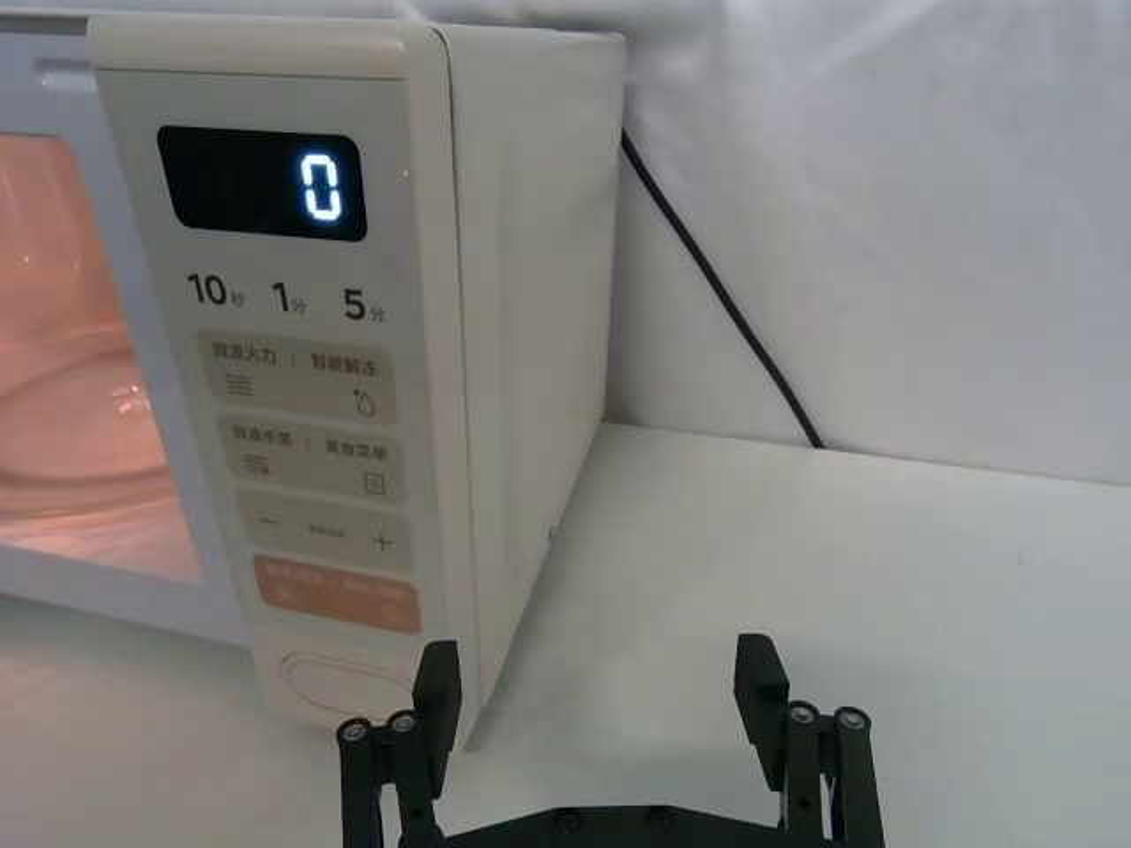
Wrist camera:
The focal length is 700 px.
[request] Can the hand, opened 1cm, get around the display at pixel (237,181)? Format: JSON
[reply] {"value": false}
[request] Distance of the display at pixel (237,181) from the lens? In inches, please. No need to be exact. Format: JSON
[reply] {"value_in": 7}
